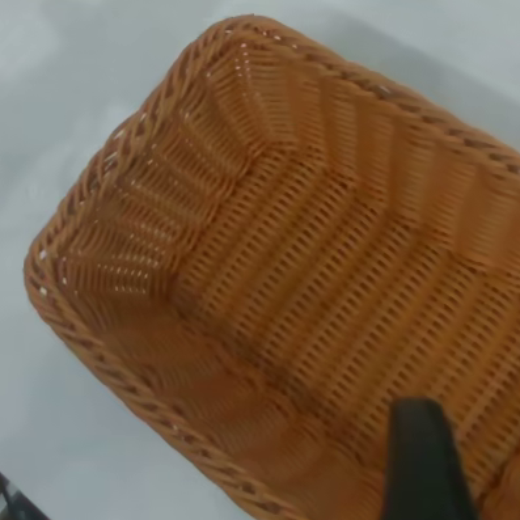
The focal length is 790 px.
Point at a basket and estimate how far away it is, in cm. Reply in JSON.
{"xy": [368, 315], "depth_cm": 44.3}
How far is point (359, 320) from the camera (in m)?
0.443
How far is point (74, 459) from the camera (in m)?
0.479
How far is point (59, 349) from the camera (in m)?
0.503
